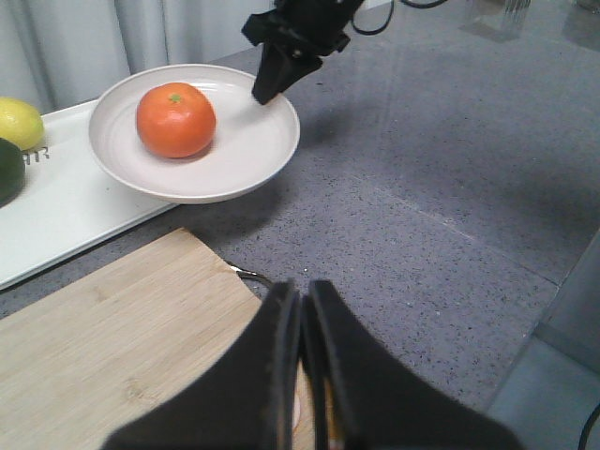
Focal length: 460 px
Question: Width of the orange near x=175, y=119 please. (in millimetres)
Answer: 71

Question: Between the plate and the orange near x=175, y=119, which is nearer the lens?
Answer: orange

